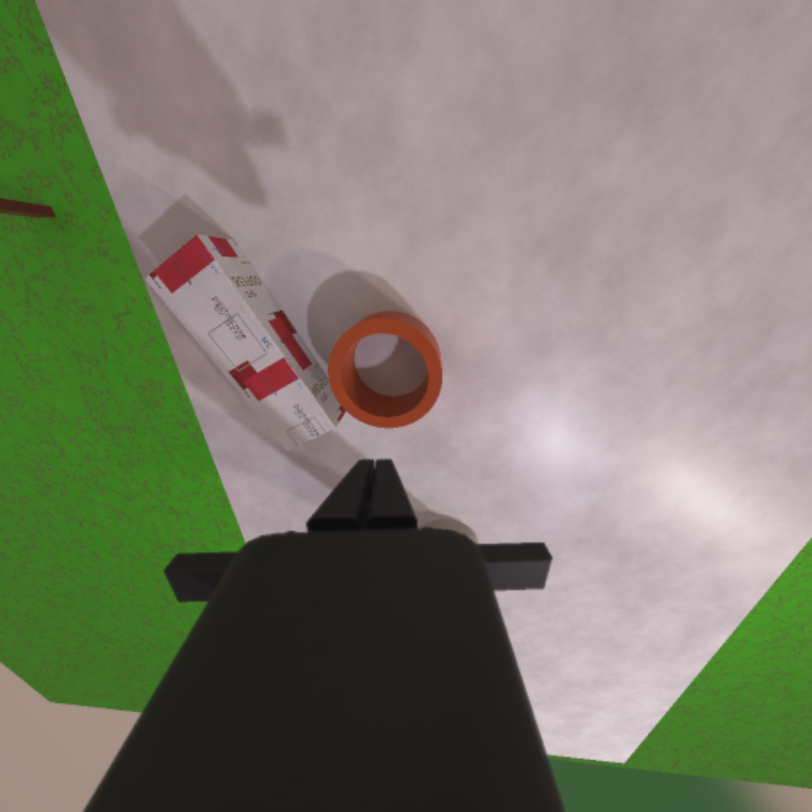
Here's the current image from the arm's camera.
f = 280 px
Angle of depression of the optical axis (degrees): 64°
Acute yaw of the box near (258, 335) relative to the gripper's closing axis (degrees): 61°
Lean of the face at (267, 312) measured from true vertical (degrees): 0°
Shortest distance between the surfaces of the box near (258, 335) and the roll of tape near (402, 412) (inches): 0.7 in
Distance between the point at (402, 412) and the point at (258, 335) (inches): 5.5 in
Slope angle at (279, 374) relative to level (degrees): 0°
